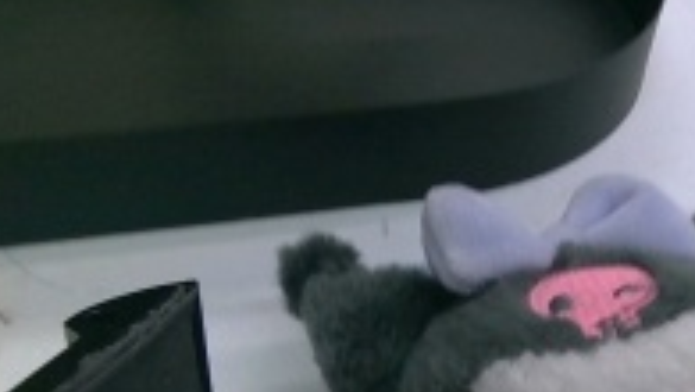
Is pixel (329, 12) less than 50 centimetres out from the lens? Yep.
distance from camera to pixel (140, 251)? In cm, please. Roughly 19.1 centimetres.
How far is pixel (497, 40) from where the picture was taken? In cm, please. That's 24.9 centimetres.
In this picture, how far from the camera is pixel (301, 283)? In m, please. Approximately 0.144 metres.
